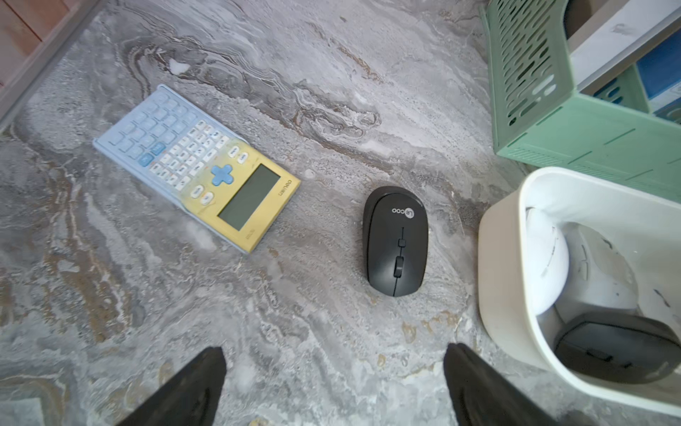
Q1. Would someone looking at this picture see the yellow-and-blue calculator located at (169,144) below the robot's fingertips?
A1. No.

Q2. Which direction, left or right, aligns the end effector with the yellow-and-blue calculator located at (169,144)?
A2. Left.

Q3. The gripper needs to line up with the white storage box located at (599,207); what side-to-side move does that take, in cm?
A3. Right 25.6 cm.

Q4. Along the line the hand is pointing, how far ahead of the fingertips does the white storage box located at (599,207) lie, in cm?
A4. 14.7 cm.

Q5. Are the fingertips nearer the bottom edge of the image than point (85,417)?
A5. No.

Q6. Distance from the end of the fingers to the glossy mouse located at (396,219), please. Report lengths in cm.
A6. 13.5 cm.

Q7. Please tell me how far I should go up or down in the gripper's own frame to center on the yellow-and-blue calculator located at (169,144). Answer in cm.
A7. Up 4.7 cm.

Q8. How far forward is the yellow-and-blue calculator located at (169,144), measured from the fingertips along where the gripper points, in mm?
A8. 153 mm.

